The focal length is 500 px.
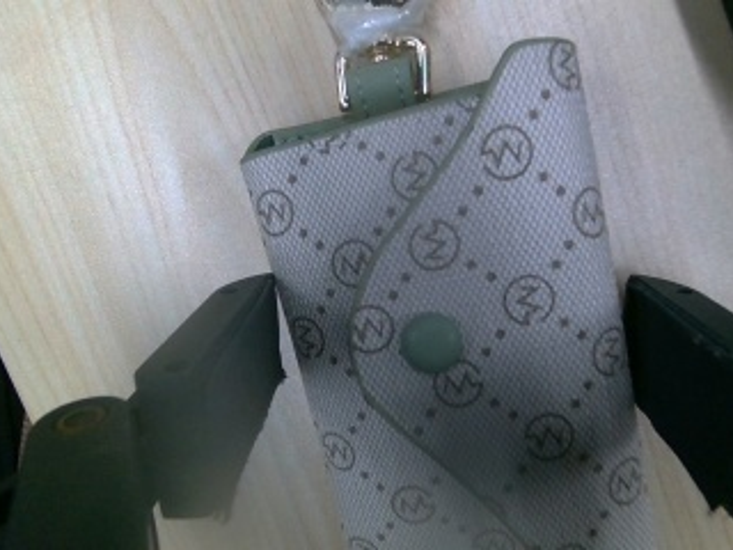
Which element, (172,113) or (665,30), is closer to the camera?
(665,30)

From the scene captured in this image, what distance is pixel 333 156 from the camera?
89mm

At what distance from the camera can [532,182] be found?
0.078m

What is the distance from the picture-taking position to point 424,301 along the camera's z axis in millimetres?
84

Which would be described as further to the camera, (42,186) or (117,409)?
(42,186)

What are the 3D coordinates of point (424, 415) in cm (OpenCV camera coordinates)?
(1.0, 2.5, 8.6)

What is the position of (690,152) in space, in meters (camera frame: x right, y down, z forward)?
(0.064, -0.024, 0.094)

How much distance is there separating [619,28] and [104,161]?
0.116m

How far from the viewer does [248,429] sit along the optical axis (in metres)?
0.083

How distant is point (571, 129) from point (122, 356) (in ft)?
0.382

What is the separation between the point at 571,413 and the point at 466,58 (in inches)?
2.83

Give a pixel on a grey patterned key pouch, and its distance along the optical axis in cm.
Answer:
(459, 333), 8.3 cm

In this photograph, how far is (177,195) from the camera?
119 millimetres

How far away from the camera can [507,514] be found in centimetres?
8.6

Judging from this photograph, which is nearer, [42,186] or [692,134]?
[692,134]

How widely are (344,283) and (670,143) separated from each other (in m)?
0.070

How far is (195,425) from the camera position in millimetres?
68

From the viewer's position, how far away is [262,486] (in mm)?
129
